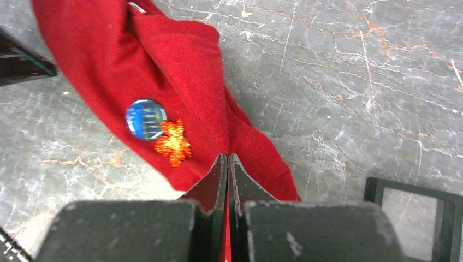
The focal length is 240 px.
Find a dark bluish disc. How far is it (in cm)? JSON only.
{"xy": [145, 114], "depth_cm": 23.4}
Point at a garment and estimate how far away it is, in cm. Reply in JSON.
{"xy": [132, 55], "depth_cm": 23.1}
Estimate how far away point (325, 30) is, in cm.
24.7
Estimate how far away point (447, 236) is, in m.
0.207
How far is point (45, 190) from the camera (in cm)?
26.0
